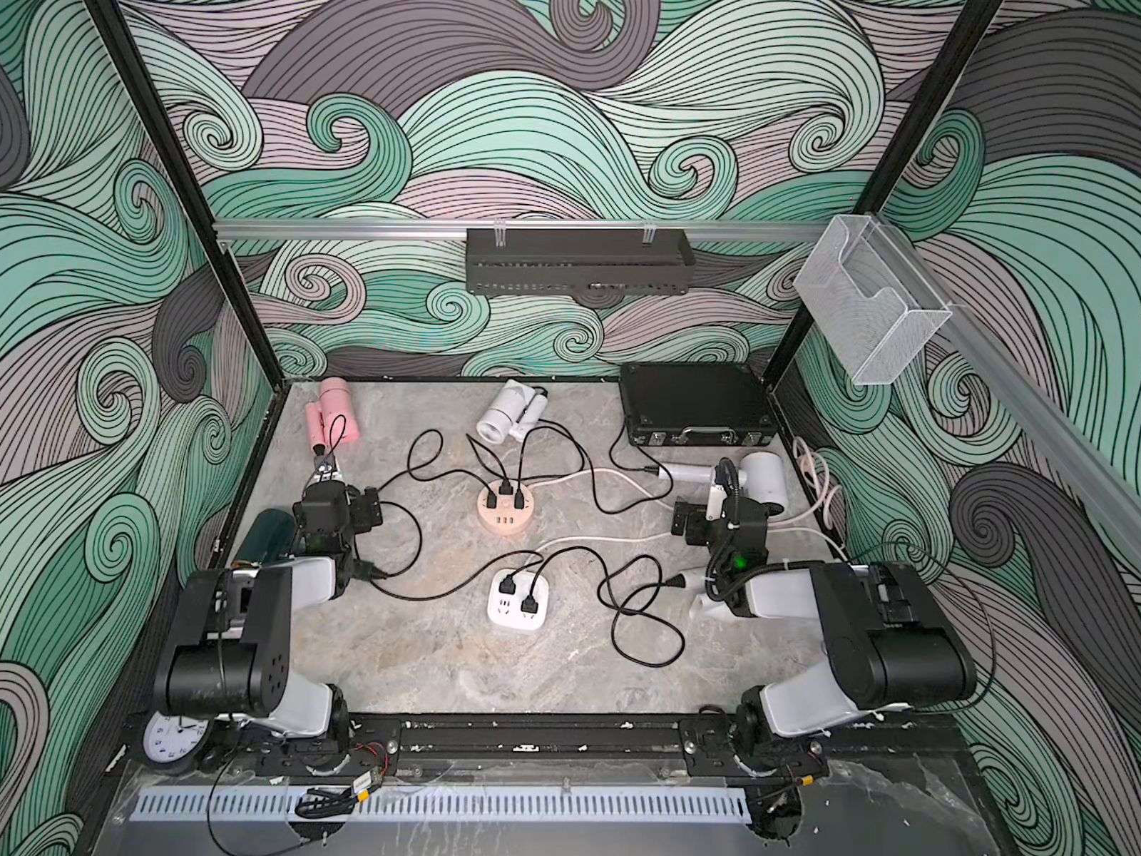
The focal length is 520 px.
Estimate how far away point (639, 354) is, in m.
1.233
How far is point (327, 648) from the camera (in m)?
0.847
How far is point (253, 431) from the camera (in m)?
1.180
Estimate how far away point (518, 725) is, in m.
0.778
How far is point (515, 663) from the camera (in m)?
0.830
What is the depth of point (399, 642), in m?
0.853
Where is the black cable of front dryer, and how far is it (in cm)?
(680, 580), 89.1 cm
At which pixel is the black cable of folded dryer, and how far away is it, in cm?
(505, 487), 99.0 cm
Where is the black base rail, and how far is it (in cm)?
(380, 747), 74.1 cm
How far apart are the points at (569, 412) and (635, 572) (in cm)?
40.2
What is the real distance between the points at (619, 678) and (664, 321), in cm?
74.4
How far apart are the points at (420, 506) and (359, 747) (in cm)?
40.9
